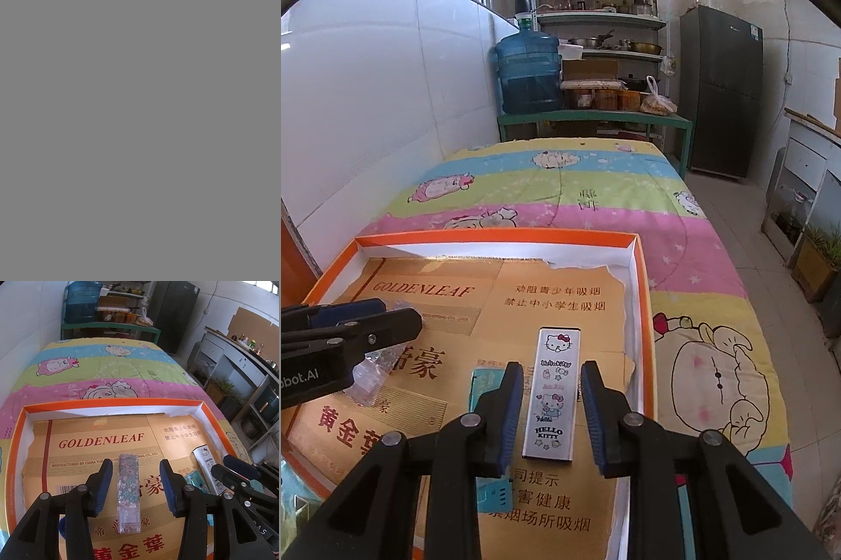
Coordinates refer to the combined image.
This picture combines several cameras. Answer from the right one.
What depth would a depth sensor at the camera report for the striped cartoon quilt at x=557, y=189 in centimetres? Round it.
Looks like 34 cm.
Could you check if the spot at x=620, y=513 is closer to the camera than 5.1 cm?
No
The Hello Kitty case at x=554, y=387 is it farther from camera than the spot at x=411, y=302?
No
Looking at this photo, would you say the spot at x=428, y=253 is nearer to the camera than the spot at x=678, y=124?
Yes
What is the depth value of the spot at x=564, y=221 in centimetres? Round it.
28 cm, roughly.
Between the spot at x=748, y=128 and the Hello Kitty case at x=554, y=387, what's the distance in centimetres? Round it.
Best guess: 238 cm.
In this picture, how far from the camera is the spot at x=748, y=128 in centimetres? Round it.
Around 145 cm.
